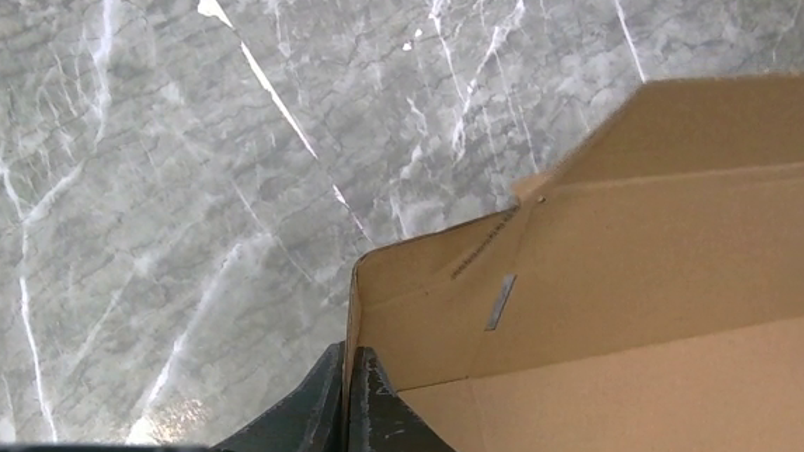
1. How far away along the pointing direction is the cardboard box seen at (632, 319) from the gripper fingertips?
About 4.8 cm
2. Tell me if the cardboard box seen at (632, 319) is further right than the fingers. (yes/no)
Yes
